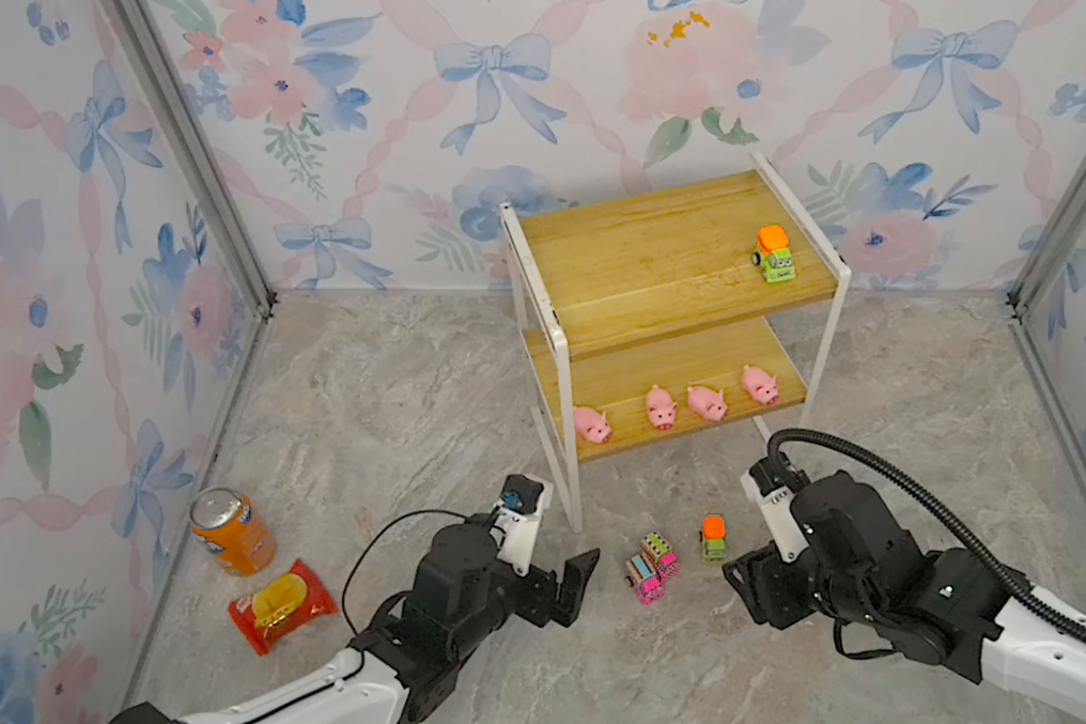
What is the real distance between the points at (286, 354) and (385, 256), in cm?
20.5
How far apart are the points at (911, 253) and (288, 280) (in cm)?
95.7
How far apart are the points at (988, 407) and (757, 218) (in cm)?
49.4
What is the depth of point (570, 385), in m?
0.741
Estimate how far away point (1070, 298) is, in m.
1.165
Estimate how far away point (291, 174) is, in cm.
109.7
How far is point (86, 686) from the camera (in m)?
0.859
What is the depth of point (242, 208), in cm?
113.3
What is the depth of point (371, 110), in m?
1.022
